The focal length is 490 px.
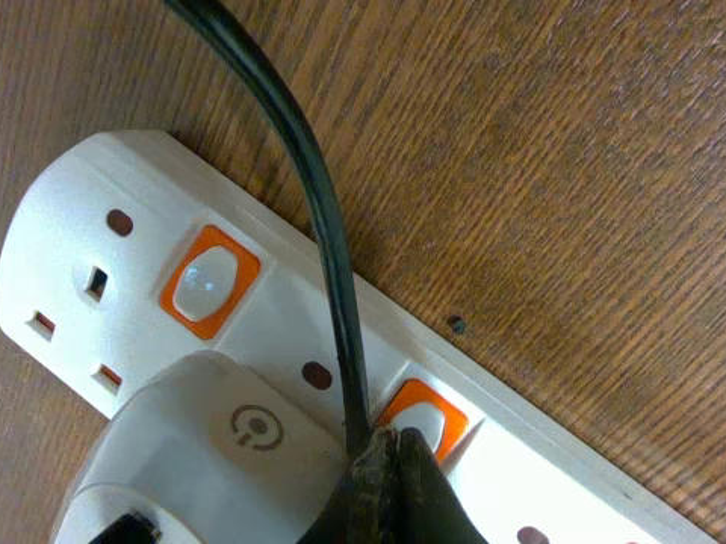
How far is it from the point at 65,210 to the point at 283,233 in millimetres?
48

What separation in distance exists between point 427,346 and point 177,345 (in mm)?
56

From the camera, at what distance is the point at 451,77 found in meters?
0.100

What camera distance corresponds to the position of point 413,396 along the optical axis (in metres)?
0.098

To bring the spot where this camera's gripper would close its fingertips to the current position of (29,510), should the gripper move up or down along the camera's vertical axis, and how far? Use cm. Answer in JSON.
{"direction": "down", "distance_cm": 6.5}

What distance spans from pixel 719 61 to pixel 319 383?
97 mm

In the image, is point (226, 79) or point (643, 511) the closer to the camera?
point (643, 511)

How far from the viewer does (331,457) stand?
0.090 m

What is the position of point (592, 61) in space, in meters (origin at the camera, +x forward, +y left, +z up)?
(0.089, -0.043, 0.040)

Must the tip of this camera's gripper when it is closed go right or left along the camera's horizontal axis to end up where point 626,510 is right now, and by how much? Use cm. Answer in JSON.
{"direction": "right", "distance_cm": 4.6}

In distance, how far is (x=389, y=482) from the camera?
7.7 cm

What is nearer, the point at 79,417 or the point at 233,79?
the point at 233,79

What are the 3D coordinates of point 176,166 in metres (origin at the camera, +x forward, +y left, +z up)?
(0.113, 0.042, 0.024)

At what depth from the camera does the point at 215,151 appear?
0.125 meters

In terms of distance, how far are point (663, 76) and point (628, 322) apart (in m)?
0.049

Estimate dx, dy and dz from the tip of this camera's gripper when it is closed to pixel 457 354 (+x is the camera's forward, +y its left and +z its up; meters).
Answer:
(0.015, -0.015, 0.016)

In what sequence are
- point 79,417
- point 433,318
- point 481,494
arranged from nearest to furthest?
1. point 481,494
2. point 433,318
3. point 79,417

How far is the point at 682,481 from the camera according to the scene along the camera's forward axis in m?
0.104

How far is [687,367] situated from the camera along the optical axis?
0.097m

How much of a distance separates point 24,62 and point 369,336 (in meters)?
0.128

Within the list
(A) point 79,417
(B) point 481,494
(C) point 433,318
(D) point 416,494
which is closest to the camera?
(D) point 416,494

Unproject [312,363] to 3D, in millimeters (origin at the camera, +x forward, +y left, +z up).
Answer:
(102, 10, -19)

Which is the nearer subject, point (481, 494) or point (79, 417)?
point (481, 494)

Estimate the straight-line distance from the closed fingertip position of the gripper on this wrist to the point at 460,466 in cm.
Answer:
1.3

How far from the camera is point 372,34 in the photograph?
0.338 feet

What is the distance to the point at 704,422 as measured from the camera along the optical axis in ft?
0.324
